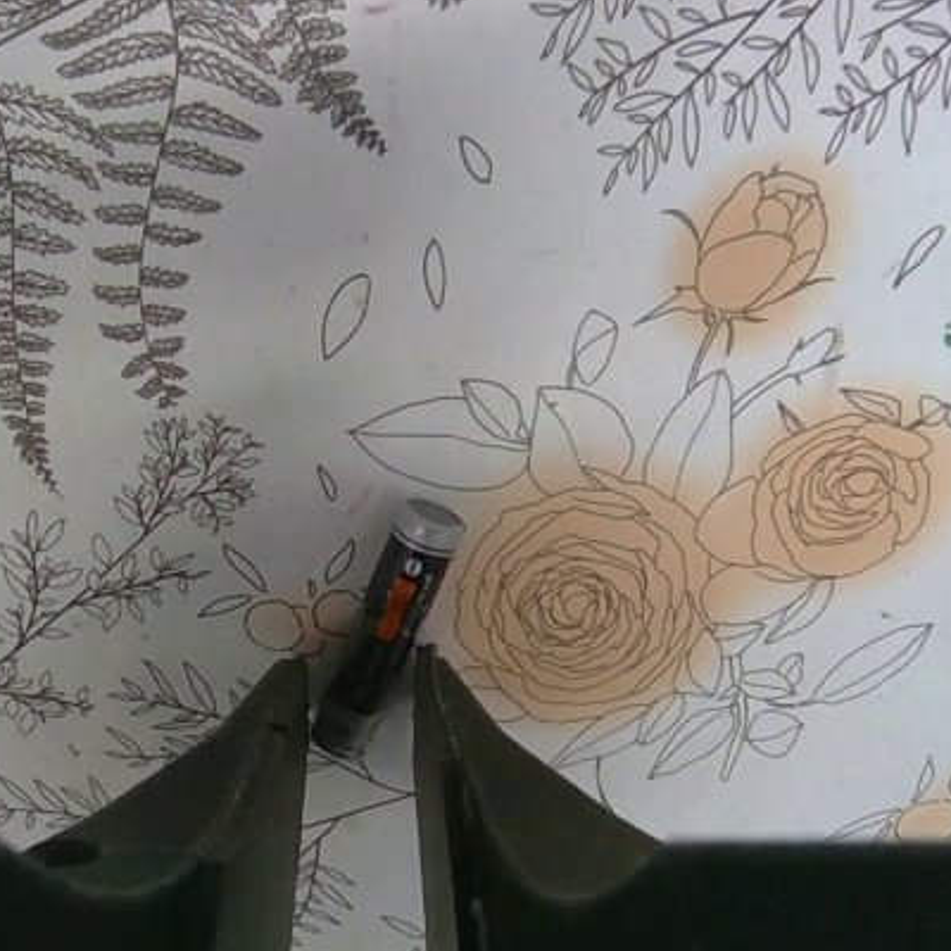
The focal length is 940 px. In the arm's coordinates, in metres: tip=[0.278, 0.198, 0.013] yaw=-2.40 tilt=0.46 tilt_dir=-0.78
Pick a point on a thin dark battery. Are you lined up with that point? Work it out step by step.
Thin dark battery: at (424, 540)
Spot straight below the gripper: (360, 682)
Offset right in the picture ≈ 0.010 m
Offset up in the picture ≈ 0.026 m
Picture right, in the arm's axes = (cos(yaw), sin(yaw)) = (cos(-2.40), sin(-2.40)) = (-0.737, -0.675)
Picture up, in the arm's axes = (-sin(yaw), cos(yaw)) = (0.675, -0.737)
Move = offset right × picture right + offset up × picture up = 0.010 × (-0.737, -0.675) + 0.026 × (0.675, -0.737) = (0.010, -0.026) m
Target = tip + move = (0.278, 0.198) + (0.010, -0.026) = (0.288, 0.172) m
Distance to move = √(0.010² + (-0.026)²) = 0.028 m
Lined up (within 0.02 m)? 0.028 ≥ 0.02, so no
